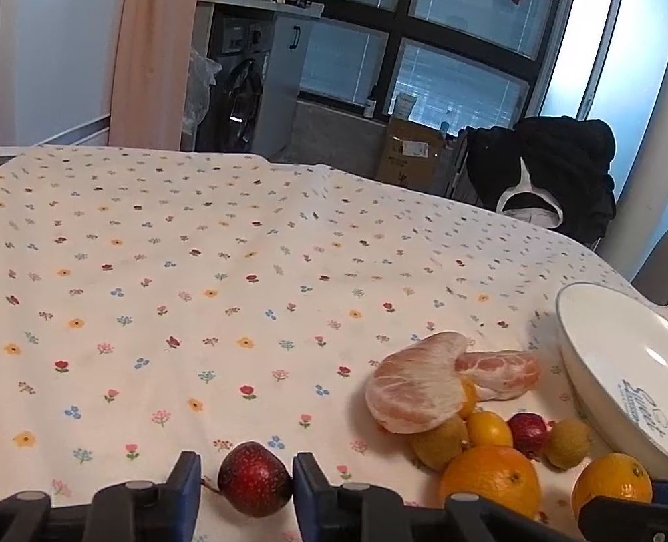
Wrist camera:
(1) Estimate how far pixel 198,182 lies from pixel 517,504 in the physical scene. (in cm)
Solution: Approximately 35.2 centimeters.
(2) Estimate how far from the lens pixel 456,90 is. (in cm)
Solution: Approximately 265.1 centimeters.
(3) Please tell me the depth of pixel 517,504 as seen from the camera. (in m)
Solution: Approximately 0.166 meters.
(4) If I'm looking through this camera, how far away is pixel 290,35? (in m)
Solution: Approximately 2.184 meters.
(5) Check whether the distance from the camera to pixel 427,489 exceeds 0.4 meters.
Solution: No.
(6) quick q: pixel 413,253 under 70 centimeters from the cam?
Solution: Yes.
